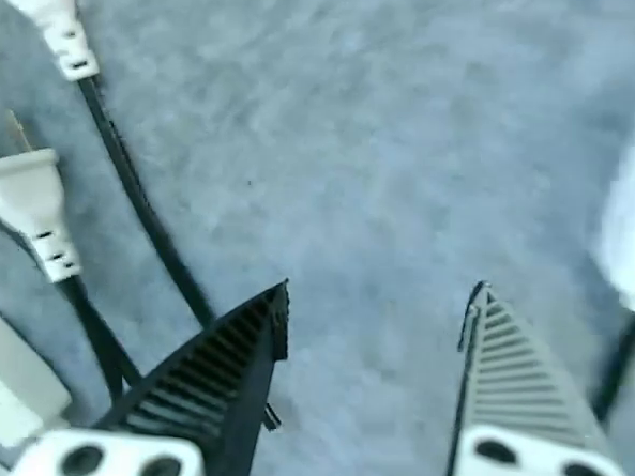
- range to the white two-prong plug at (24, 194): 14.4 centimeters
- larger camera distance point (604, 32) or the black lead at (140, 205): The black lead at (140, 205)
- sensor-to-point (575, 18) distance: 11.0 centimeters
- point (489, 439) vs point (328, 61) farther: Point (328, 61)
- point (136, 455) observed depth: 7.3 centimeters
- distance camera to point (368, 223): 13.8 centimeters
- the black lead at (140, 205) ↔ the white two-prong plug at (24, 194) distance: 3.5 centimeters
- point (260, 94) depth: 12.8 centimeters
